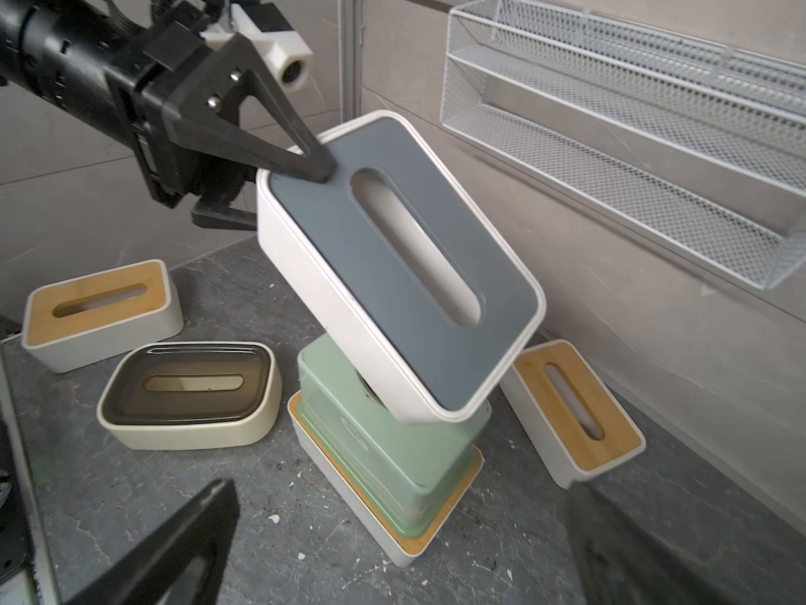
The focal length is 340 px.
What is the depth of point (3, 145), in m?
0.461
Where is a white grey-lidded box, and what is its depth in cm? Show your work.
Location: (381, 242)
Endpoints: (330, 177), (494, 385)
Apparent span = √((494 − 330)² + (385 − 177)²) = 265 px
True span ≈ 14.9 cm
Distance from the camera = focal length × true span ÷ apparent span = 340 × 14.9 ÷ 265 = 19.1 cm
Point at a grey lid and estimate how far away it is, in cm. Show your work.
Location: (452, 356)
Endpoints: (327, 144), (499, 362)
Apparent span = √((499 − 327)² + (362 − 144)²) = 278 px
True span ≈ 16.2 cm
Distance from the camera = focal length × true span ÷ apparent span = 340 × 16.2 ÷ 278 = 19.8 cm
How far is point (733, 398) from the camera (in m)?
0.479
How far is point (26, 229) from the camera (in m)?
0.522
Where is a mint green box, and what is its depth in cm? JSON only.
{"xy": [408, 463], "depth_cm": 27.7}
